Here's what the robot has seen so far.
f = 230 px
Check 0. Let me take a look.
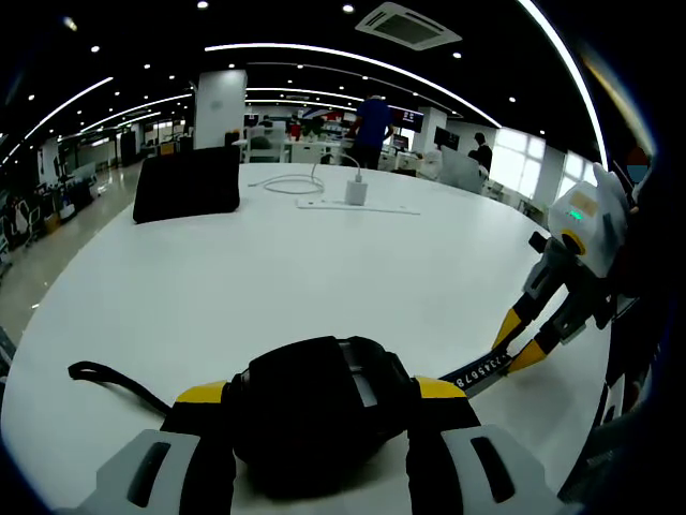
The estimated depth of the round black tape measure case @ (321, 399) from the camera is 2.4 inches.
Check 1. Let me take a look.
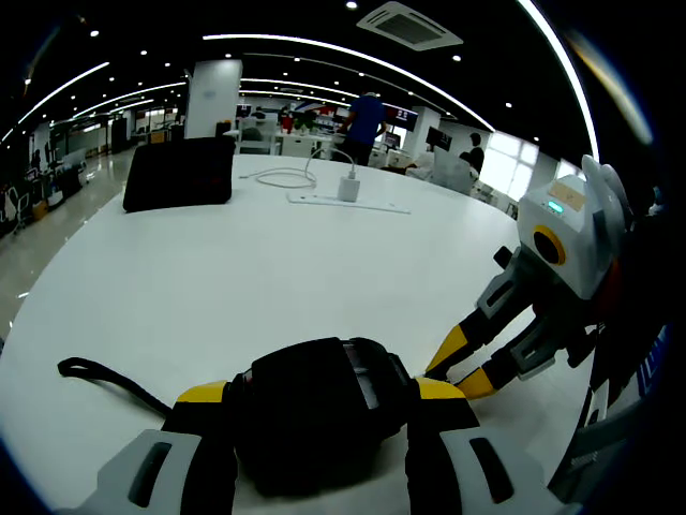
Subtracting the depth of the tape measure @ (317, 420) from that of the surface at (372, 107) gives 91.9 inches.
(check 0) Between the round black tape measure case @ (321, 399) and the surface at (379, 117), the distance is 127.2 inches.
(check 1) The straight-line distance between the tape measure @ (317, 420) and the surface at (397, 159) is 161.9 inches.
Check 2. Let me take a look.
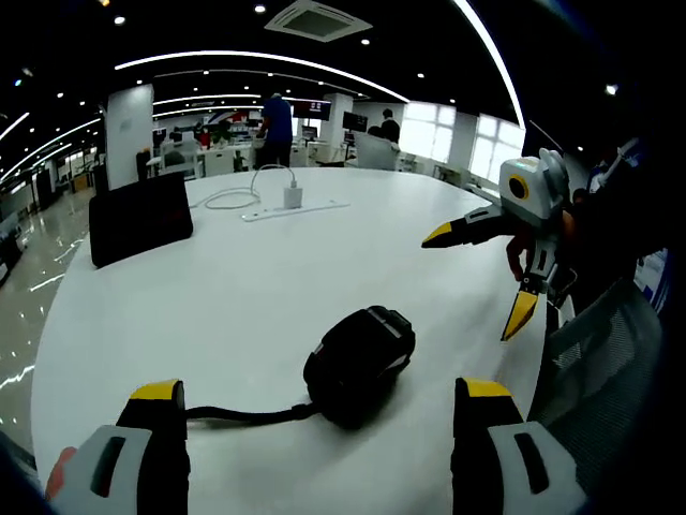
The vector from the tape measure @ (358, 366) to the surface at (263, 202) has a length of 21.1 inches.
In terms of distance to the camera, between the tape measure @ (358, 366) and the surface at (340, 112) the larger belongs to the surface at (340, 112).
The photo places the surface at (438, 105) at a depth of 173.8 inches.
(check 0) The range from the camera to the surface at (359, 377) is 3.0 inches.
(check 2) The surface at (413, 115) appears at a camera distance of 199.4 inches.
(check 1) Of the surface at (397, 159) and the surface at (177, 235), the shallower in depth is the surface at (177, 235).
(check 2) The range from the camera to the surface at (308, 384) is 6.2 inches.
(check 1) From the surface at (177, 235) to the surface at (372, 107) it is 121.3 inches.
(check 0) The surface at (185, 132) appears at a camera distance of 162.6 inches.
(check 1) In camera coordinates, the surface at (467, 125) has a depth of 190.2 inches.
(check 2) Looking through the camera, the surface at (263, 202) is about 22.5 inches away.
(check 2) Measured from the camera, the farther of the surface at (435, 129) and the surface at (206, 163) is the surface at (435, 129).
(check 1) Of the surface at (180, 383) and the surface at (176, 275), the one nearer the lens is the surface at (180, 383).
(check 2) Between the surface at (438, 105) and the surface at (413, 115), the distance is 33.0 inches.
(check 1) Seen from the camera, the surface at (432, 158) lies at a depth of 52.5 inches.
